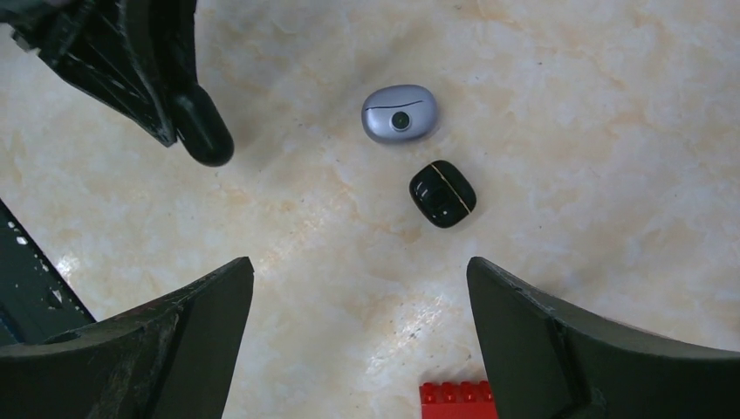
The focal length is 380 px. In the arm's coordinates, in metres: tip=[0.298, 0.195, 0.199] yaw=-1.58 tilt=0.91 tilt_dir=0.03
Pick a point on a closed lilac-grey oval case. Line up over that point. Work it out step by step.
Closed lilac-grey oval case: pixel (400, 113)
Going straight down, the gripper lands at: (374, 244)
Offset right in the picture ~ 0.021 m
Offset up in the picture ~ 0.107 m
Picture right, in the arm's axes = (cos(yaw), sin(yaw)) = (cos(-1.58), sin(-1.58)) = (-0.009, -1.000)
Picture up, in the arm's axes = (-sin(yaw), cos(yaw)) = (1.000, -0.009)
Move = offset right * picture right + offset up * picture up = 0.021 * (-0.009, -1.000) + 0.107 * (1.000, -0.009) = (0.107, -0.022) m
New position = tip + move = (0.298, 0.195) + (0.107, -0.022) = (0.405, 0.173) m
Distance to move = sqrt(0.107**2 + (-0.022)**2) = 0.109 m
Lined up before the move (within 0.02 m)? 0.109 >= 0.02, so no
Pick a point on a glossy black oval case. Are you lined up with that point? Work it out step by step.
Glossy black oval case: pixel (443, 194)
Going straight down, the gripper lands at: (374, 244)
Offset right in the picture ~ 0.058 m
Offset up in the picture ~ 0.043 m
Picture right, in the arm's axes = (cos(yaw), sin(yaw)) = (cos(-1.58), sin(-1.58)) = (-0.009, -1.000)
Picture up, in the arm's axes = (-sin(yaw), cos(yaw)) = (1.000, -0.009)
Move = offset right * picture right + offset up * picture up = 0.058 * (-0.009, -1.000) + 0.043 * (1.000, -0.009) = (0.042, -0.058) m
New position = tip + move = (0.298, 0.195) + (0.042, -0.058) = (0.340, 0.137) m
Distance to move = sqrt(0.042**2 + (-0.058)**2) = 0.072 m
Lined up (within 0.02 m)? 0.072 >= 0.02, so no
